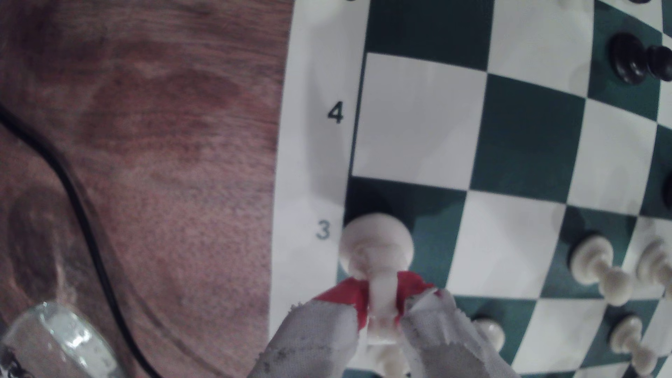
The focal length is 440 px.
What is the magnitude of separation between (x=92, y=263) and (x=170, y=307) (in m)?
0.040

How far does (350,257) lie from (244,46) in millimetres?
71

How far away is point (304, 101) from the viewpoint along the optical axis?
0.413 feet

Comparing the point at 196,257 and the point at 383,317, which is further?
the point at 196,257

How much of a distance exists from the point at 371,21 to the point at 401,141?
0.038 metres

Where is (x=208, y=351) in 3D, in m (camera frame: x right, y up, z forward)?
(-0.059, -0.063, 0.157)

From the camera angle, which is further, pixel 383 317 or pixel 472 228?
pixel 472 228

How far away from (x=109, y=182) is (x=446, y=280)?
0.416 ft

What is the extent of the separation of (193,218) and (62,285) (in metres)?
0.089

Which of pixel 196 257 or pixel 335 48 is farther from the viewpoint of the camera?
pixel 196 257

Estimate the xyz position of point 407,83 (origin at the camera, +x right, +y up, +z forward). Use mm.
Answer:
(16, 34, 123)

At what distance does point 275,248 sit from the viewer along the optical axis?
14.0cm

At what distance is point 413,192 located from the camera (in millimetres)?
133

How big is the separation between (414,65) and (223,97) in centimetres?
5.9

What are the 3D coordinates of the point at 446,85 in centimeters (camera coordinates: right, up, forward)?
(2.8, 3.3, 12.3)

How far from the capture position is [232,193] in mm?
136

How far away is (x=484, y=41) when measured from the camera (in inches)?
4.66

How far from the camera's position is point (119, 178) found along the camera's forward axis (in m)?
0.135

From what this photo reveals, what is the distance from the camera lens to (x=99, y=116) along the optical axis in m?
0.128

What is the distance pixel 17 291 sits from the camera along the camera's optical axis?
0.157m

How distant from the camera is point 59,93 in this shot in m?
0.125
